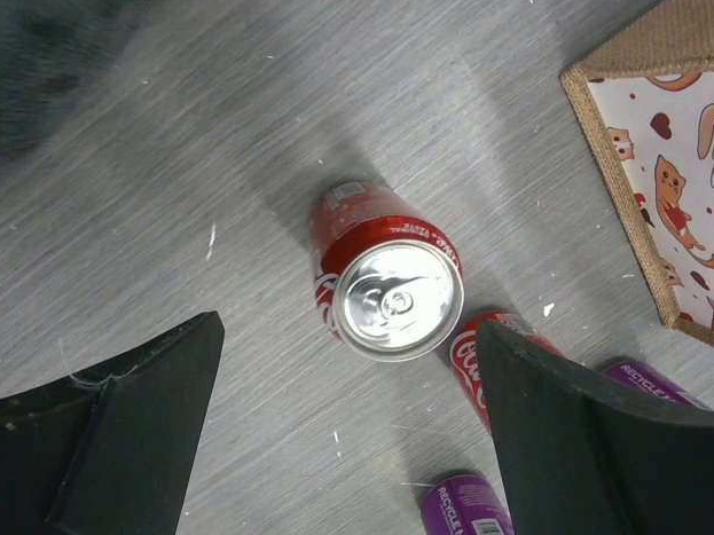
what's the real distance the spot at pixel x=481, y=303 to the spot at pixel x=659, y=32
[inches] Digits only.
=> 7.3
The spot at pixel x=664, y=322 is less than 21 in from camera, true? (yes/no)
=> yes
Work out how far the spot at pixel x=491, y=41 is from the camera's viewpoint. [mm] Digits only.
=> 263
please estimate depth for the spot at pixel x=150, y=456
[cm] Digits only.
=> 9.7
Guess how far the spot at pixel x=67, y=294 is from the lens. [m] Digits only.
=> 0.275
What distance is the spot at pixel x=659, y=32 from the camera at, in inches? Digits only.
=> 9.3
